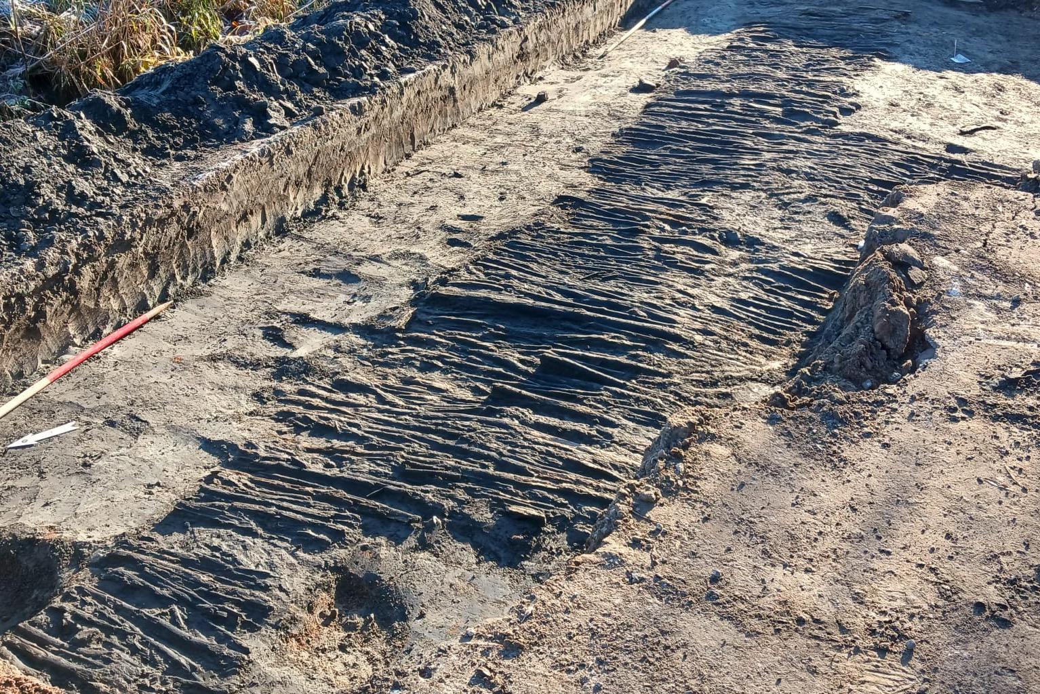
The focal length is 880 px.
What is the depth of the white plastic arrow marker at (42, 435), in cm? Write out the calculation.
Edge pixels: (6, 447), (78, 425)
Real size across the line of sight: about 36.0 cm
Apparent size = sqrt((78 - 6)^2 + (447 - 425)^2) = 75 px
Distance = focal length * real size / apparent size = 880 * 36.0 / 75 = 422.4 cm
